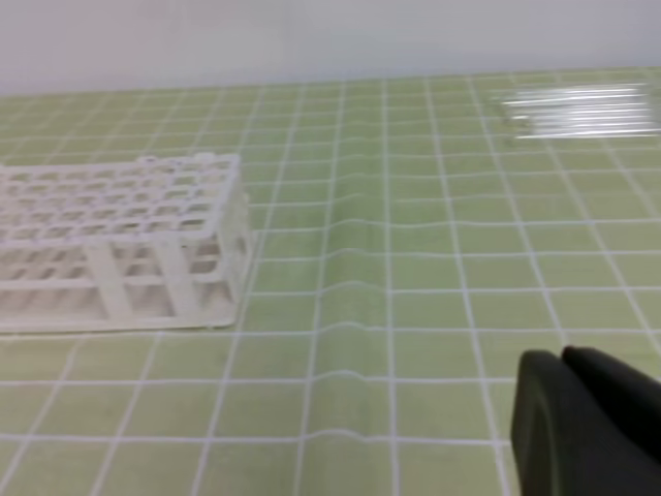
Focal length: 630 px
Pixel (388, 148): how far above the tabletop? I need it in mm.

0 millimetres

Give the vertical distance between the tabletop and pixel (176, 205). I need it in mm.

65 millimetres

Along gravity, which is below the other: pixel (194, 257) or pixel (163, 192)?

Pixel (194, 257)

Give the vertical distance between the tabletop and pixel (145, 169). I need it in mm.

65 millimetres

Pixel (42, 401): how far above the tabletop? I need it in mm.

0 millimetres

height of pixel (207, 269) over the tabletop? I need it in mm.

34 millimetres

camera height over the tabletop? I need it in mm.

239 millimetres

